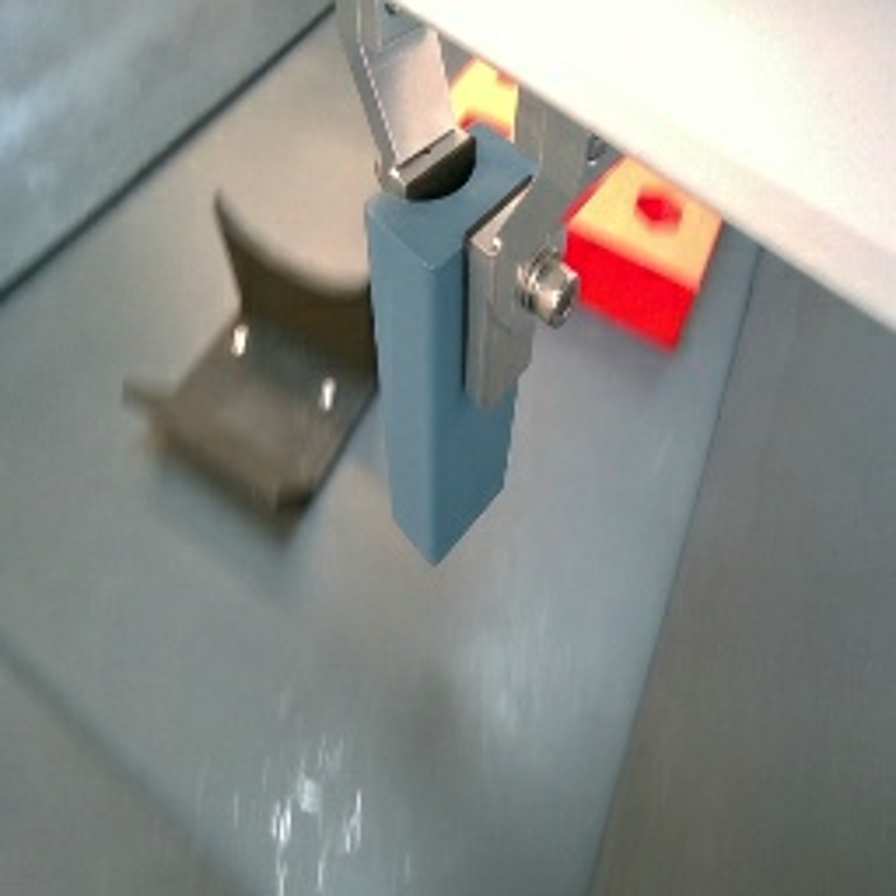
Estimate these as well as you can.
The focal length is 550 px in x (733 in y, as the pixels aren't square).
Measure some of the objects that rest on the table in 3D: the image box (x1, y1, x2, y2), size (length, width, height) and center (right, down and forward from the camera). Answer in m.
1. dark curved metal bracket: [126, 196, 378, 514]; [0.118, 0.110, 0.060]; [-0.121, -0.033, 0.341] m

